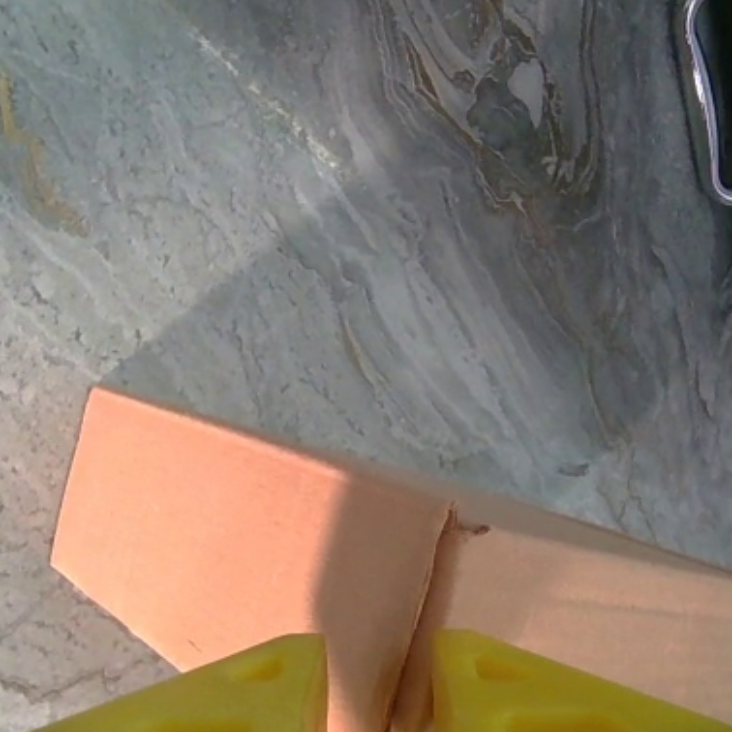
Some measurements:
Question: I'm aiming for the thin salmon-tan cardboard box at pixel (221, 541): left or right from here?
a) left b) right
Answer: a)

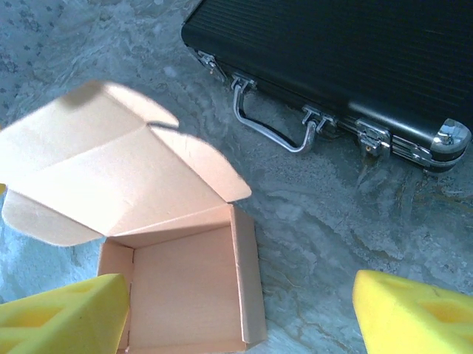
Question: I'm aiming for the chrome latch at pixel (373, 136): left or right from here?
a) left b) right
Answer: b)

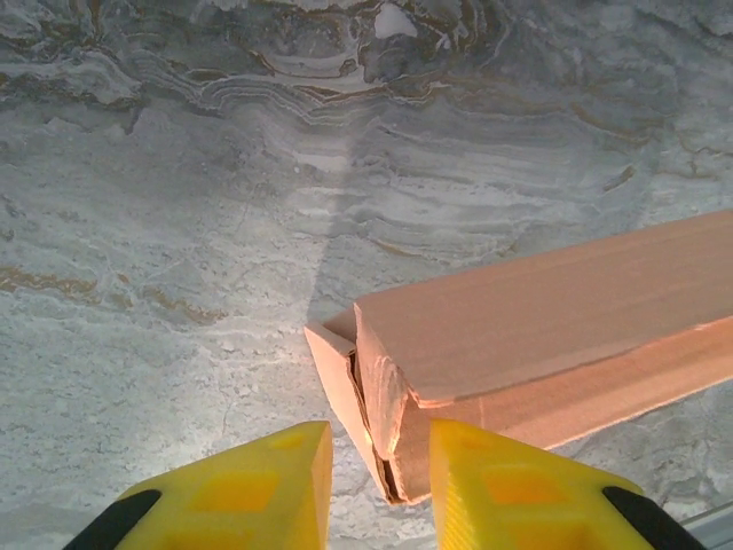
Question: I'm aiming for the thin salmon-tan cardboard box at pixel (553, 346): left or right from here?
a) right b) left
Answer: a)

